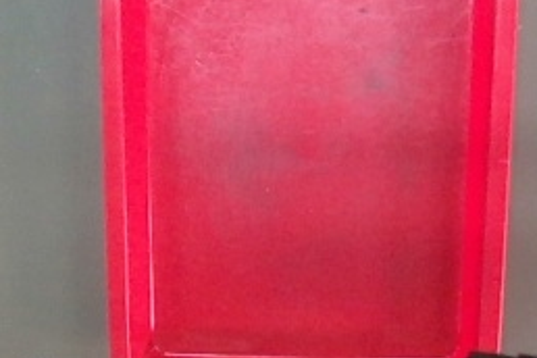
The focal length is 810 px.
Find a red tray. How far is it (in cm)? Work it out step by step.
Pixel: (309, 65)
Opposite edges: (104, 157), (508, 162)
Apparent size = √((508 − 104)² + (162 − 157)²) = 404 px
Actual size ≈ 26.4 cm
Distance from the camera = focal length × actual size / apparent size = 810 × 26.4 / 404 = 52.9 cm
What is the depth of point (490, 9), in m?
0.520
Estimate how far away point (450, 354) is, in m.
0.572
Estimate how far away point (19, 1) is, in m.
0.540
